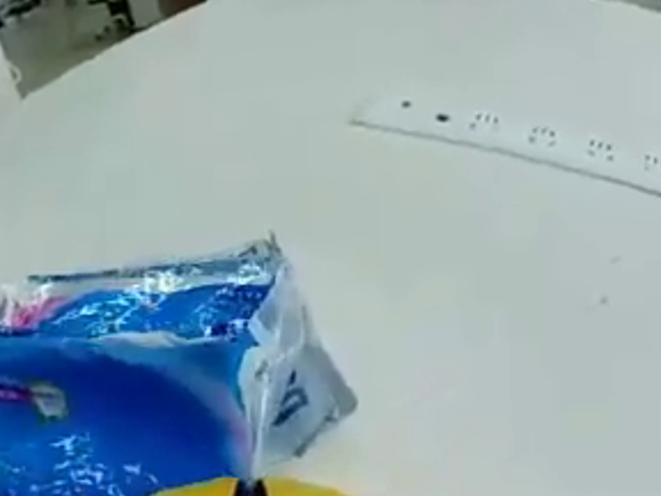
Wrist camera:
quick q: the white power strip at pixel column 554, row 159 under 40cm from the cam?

Yes

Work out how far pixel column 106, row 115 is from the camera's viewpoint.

40.0cm

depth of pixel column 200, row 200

27.4cm

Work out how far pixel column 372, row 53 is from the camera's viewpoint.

44.1cm

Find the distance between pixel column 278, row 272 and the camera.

16.5cm

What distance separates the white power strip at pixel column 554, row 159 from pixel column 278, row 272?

20.7cm

